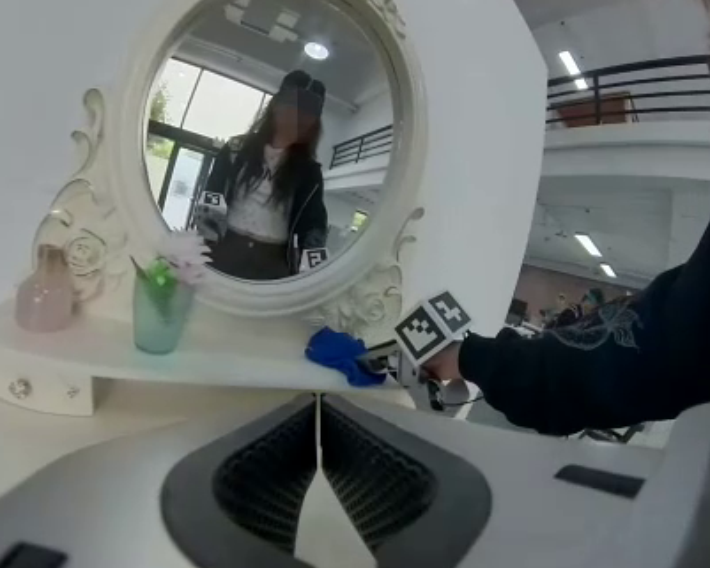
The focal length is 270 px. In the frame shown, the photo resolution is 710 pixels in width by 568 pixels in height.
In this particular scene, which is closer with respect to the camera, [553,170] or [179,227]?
[179,227]

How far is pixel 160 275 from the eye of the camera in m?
0.260

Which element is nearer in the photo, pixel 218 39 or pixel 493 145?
pixel 218 39

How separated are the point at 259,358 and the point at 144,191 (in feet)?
0.987

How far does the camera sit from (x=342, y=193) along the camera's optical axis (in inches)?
18.97

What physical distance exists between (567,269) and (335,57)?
18.516 ft

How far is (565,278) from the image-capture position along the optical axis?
4430 mm

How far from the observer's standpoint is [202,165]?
0.341m

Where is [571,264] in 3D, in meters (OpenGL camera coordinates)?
(4.025, 0.285, -4.318)

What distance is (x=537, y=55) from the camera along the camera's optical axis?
746 millimetres

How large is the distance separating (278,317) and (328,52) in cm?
50.2

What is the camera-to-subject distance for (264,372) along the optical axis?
362mm

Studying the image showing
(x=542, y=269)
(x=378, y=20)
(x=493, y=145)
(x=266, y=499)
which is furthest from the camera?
(x=542, y=269)

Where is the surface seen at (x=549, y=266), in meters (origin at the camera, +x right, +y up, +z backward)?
(3.769, 0.278, -4.631)

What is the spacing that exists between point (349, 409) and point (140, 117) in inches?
16.72

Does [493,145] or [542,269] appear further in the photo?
[542,269]

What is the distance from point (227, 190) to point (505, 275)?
844mm

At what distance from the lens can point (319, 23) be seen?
36.1 centimetres

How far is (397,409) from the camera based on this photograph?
0.306ft

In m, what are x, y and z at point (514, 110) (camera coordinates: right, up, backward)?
(0.517, 0.530, -0.685)

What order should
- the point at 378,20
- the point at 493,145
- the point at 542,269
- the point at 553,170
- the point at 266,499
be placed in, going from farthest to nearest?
the point at 542,269, the point at 553,170, the point at 493,145, the point at 378,20, the point at 266,499

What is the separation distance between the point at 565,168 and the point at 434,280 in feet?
9.187

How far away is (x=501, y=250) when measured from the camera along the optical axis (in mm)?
782
